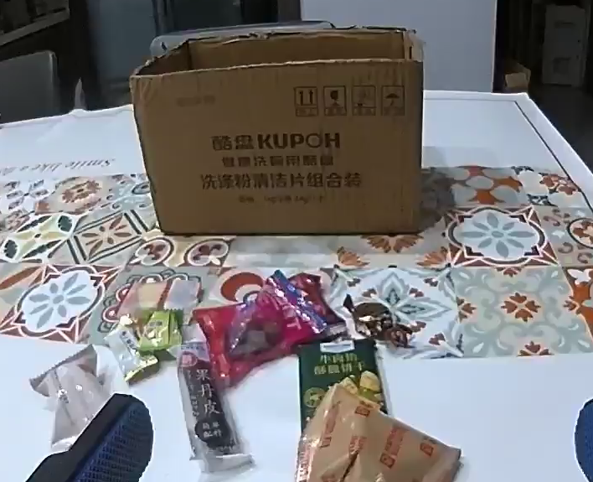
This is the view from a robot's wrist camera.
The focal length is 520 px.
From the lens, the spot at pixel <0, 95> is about 99 cm away.
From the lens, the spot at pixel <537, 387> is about 28 cm away.
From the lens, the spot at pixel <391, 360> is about 31 cm away.
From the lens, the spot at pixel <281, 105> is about 38 cm away.
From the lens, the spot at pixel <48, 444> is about 28 cm away.
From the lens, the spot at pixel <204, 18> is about 162 cm away.
